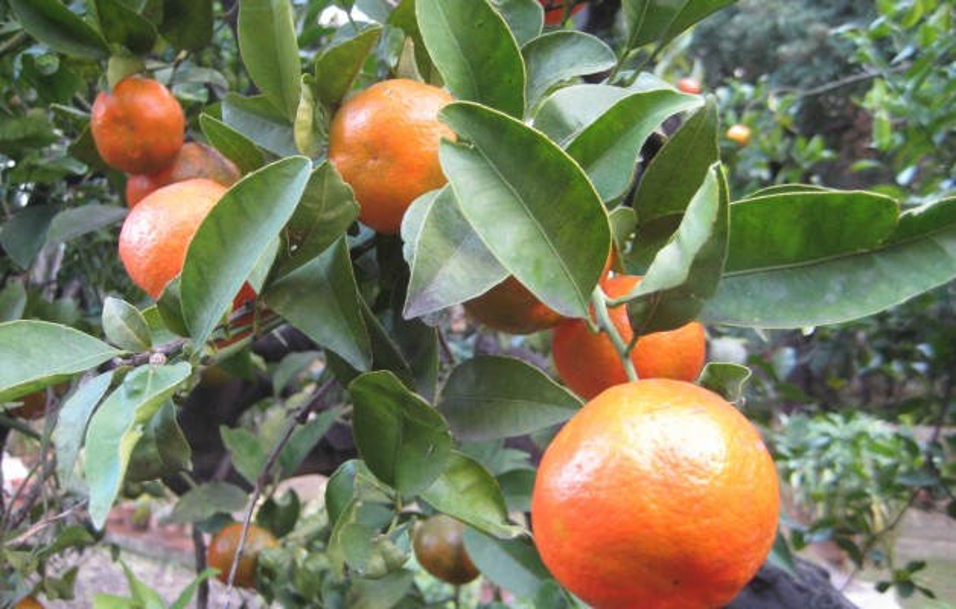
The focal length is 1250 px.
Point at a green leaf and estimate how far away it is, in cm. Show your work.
Location: (528, 206)
Opposite edges: (455, 102), (589, 297)
Apparent size = √((589 - 455)² + (297 - 102)²) = 237 px
Physical size ≈ 8.1 cm
Depth = focal length · physical size / apparent size = 1250 · 8.1 / 237 = 42.7 cm
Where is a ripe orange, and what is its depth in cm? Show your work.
Location: (390, 148)
Opposite edges: (375, 229), (404, 79)
Apparent size = √((404 - 375)² + (229 - 79)²) = 153 px
Physical size ≈ 6.0 cm
Depth = focal length · physical size / apparent size = 1250 · 6.0 / 153 = 49.0 cm
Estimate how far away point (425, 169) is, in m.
0.489
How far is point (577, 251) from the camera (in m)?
0.434
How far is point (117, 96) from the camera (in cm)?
59.7
